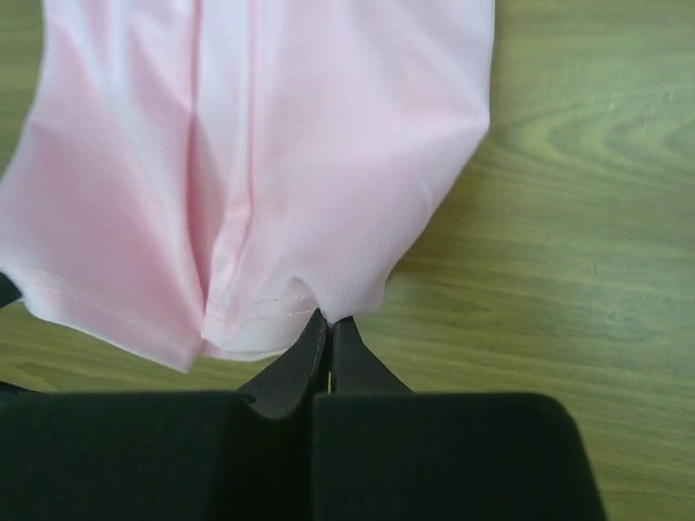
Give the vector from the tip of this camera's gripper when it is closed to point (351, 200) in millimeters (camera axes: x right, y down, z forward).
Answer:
(6, -46, 34)

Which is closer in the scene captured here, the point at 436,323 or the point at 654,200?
the point at 654,200

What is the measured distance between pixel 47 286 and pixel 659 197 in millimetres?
246

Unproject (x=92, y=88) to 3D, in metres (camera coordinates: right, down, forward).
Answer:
(-0.133, -0.090, 0.218)

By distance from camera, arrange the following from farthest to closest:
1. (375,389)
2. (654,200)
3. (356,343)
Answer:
(654,200) > (356,343) > (375,389)

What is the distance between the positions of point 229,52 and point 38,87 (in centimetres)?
13.2

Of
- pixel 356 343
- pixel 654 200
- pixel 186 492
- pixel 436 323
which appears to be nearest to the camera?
pixel 186 492

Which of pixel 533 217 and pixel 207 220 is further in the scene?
pixel 207 220

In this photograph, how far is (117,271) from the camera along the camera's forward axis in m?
0.20

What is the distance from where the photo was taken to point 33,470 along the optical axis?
0.03m

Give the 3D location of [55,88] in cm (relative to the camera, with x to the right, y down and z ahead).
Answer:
(-15.3, -9.1, 21.9)

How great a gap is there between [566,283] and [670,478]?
9.5 centimetres

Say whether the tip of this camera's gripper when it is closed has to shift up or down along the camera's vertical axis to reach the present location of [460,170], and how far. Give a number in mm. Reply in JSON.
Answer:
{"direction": "up", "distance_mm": 58}

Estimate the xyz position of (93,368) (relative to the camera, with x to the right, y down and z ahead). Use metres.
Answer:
(-0.170, 0.070, 0.279)

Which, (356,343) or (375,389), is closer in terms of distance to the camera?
(375,389)

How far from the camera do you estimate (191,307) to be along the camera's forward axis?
215 mm

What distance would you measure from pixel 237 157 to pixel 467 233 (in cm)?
11.3

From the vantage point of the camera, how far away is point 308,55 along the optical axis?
182 mm

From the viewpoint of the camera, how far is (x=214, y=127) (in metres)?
0.20

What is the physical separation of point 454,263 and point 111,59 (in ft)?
0.64

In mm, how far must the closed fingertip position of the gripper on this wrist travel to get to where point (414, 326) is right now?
64

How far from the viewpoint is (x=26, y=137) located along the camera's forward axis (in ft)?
0.69

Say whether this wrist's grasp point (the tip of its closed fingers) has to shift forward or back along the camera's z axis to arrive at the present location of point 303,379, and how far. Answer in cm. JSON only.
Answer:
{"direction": "back", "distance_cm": 6.2}

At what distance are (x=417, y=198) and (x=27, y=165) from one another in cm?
18.6

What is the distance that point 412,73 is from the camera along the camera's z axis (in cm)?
17.1

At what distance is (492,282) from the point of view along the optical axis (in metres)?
0.18

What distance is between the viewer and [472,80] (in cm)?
16.3
